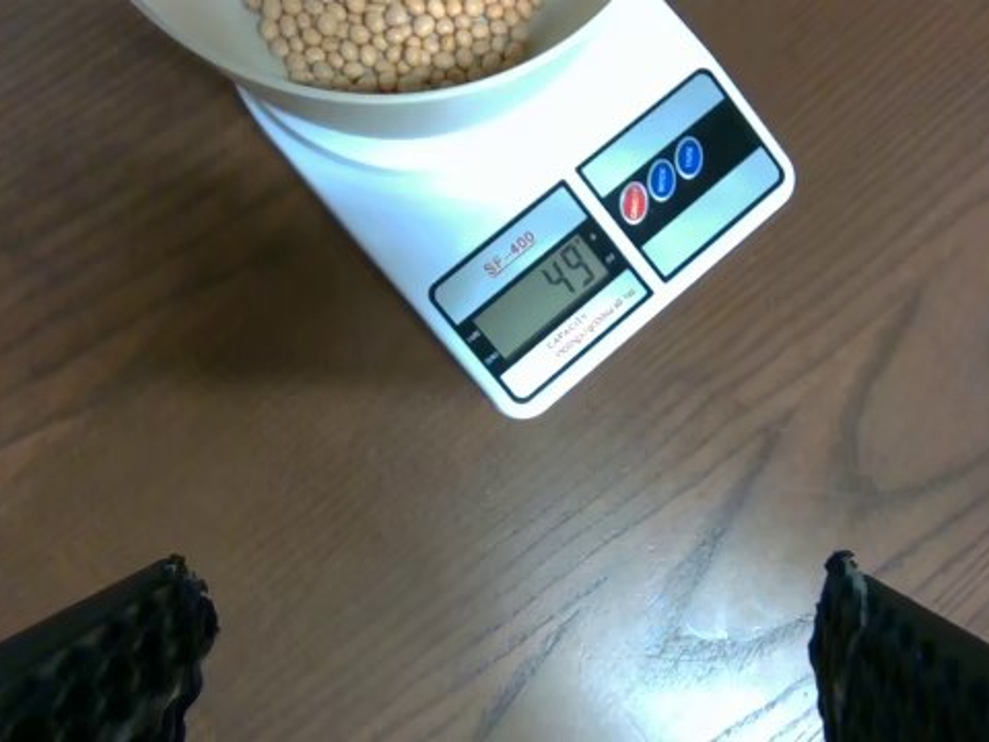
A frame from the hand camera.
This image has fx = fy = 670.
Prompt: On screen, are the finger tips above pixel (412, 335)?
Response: No.

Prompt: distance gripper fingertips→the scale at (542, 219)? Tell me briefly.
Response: I estimate 7.1 inches.

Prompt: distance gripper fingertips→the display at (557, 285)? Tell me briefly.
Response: I estimate 6.7 inches.

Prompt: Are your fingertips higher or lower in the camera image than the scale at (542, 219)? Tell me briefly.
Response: In the camera image, the fingertips appear lower than the scale at (542, 219).

